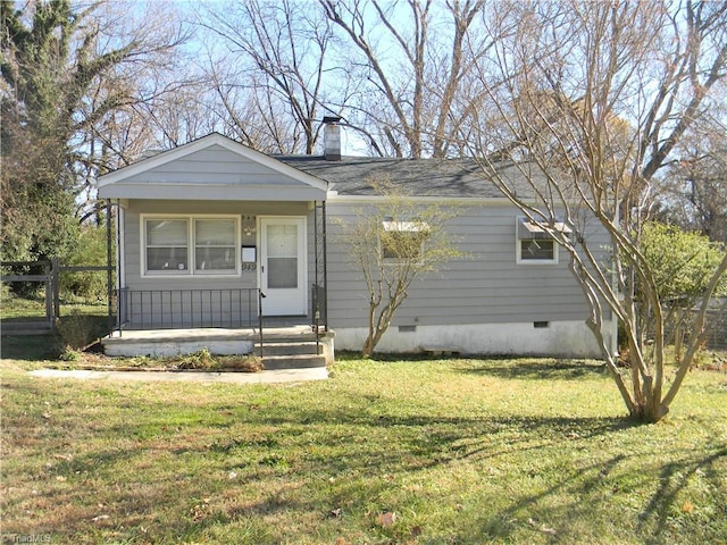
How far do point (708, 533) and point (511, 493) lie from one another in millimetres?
1110

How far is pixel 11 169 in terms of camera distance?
14688 mm

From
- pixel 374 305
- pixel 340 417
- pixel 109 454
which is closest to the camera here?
pixel 109 454

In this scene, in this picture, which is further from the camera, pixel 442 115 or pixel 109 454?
pixel 442 115

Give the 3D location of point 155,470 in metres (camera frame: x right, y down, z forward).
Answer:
(-1.46, 1.39, 3.59)

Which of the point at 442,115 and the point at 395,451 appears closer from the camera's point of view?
the point at 395,451

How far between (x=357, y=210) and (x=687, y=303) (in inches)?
266

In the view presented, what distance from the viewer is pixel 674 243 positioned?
9.74 meters

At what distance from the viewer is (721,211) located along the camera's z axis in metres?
25.1

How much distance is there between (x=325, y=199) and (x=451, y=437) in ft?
17.6

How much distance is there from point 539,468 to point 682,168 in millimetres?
8404

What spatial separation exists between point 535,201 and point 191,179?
683 cm

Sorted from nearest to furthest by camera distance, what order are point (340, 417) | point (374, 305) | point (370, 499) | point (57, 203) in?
point (370, 499), point (340, 417), point (374, 305), point (57, 203)

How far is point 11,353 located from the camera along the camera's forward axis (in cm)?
800

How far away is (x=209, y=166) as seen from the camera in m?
9.03

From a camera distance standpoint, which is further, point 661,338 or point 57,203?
point 57,203

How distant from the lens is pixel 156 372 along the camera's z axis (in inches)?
286

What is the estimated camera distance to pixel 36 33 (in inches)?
669

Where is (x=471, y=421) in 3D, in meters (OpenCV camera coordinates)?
(1.09, 1.49, 5.13)

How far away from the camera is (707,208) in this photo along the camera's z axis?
26125 mm

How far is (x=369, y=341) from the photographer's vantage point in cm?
970

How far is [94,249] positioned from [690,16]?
16378 mm

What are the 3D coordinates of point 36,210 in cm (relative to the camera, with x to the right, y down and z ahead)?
(-956, -181, 1501)
